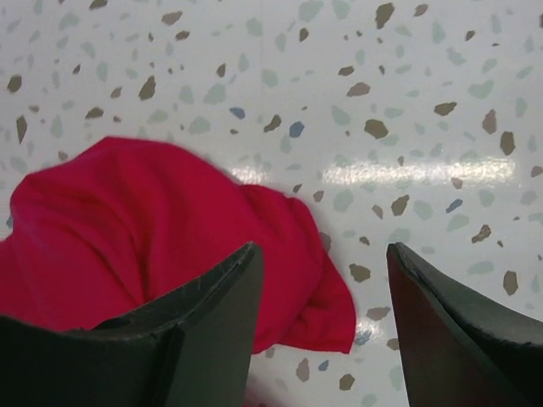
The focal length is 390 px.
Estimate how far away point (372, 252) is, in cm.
34.5
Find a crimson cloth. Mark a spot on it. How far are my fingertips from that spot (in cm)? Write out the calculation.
Where the fingertips would meet: pixel (323, 251), depth ≈ 14.9 cm
Crimson cloth: pixel (121, 223), depth ≈ 31.4 cm
Ahead = object depth − fingertip depth = 31.4 − 14.9 = 16.5 cm
Right of the fingertips ≈ -16.5 cm
Down from the fingertips ≈ -0.2 cm
Total distance = √(ahead² + right² + down²) = √(16.5² + (-16.5)² + (-0.2)²) = 23.3 cm
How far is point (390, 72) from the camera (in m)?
0.347
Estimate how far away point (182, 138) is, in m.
0.366
